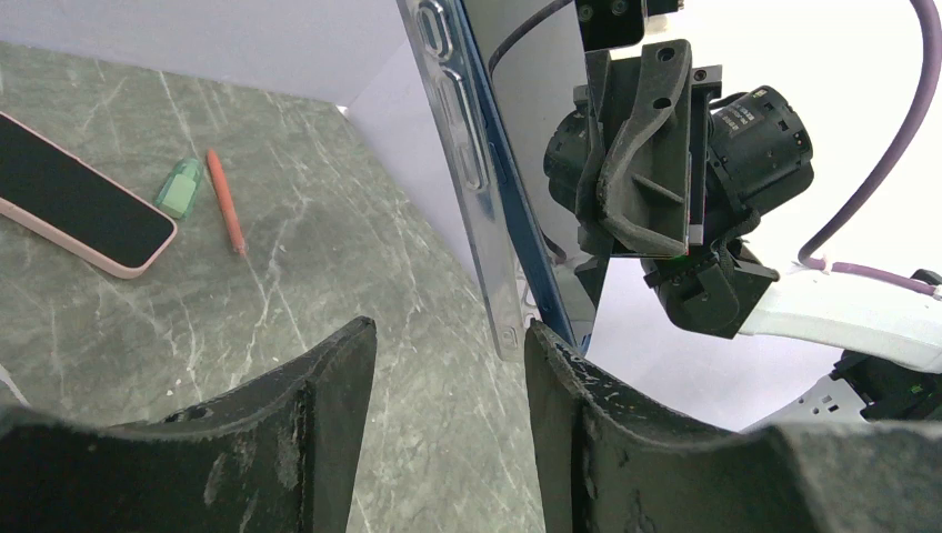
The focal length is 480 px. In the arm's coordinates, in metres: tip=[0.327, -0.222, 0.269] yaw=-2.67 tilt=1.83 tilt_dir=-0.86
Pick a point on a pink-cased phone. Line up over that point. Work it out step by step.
Pink-cased phone: pixel (78, 204)
Going straight down, the gripper lands: below the image
Offset right in the image ≈ -0.177 m
Offset up in the image ≈ 0.206 m
Image right, in the arm's axes = (cos(yaw), sin(yaw)) = (cos(-2.67), sin(-2.67)) = (-0.891, -0.454)
Image up, in the arm's axes = (-sin(yaw), cos(yaw)) = (0.454, -0.891)
Move = offset right × image right + offset up × image up = -0.177 × (-0.891, -0.454) + 0.206 × (0.454, -0.891) = (0.251, -0.103) m
Goal = tip + move = (0.327, -0.222) + (0.251, -0.103) = (0.578, -0.325) m
Length of the move = √(0.251² + (-0.103)²) = 0.271 m
Lined up already (within 0.02 m)? 0.271 ≥ 0.02, so no
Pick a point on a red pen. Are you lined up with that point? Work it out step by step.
Red pen: pixel (226, 202)
Going straight down, the gripper lands: below the image
Offset right in the image ≈ -0.110 m
Offset up in the image ≈ 0.321 m
Image right, in the arm's axes = (cos(yaw), sin(yaw)) = (cos(-2.67), sin(-2.67)) = (-0.891, -0.454)
Image up, in the arm's axes = (-sin(yaw), cos(yaw)) = (0.454, -0.891)
Move = offset right × image right + offset up × image up = -0.110 × (-0.891, -0.454) + 0.321 × (0.454, -0.891) = (0.244, -0.236) m
Goal = tip + move = (0.327, -0.222) + (0.244, -0.236) = (0.571, -0.458) m
Length of the move = √(0.244² + (-0.236)²) = 0.339 m
Lined up (within 0.02 m)? 0.339 ≥ 0.02, so no
